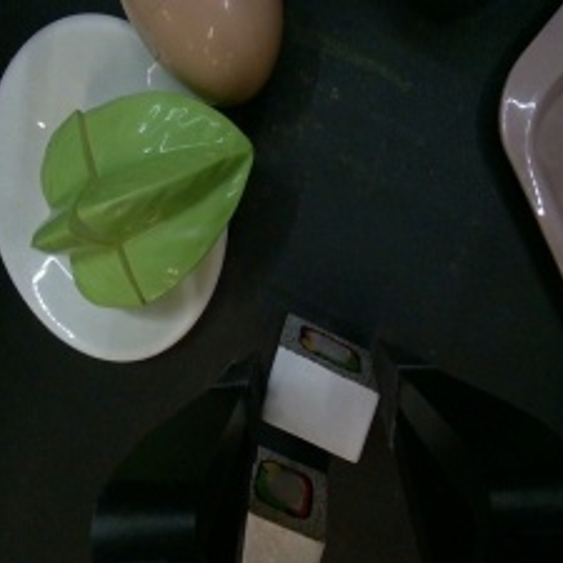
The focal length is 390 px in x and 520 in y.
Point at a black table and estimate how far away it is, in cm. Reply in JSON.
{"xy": [454, 226], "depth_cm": 15.5}
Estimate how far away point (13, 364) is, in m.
0.18
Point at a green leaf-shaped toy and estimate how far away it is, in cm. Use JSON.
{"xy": [143, 196], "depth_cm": 11.4}
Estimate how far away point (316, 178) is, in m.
0.16
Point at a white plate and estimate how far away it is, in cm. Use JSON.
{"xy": [28, 181], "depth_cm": 15.5}
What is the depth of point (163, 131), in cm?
12.2
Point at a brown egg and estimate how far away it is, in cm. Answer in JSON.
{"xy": [208, 31], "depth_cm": 11.8}
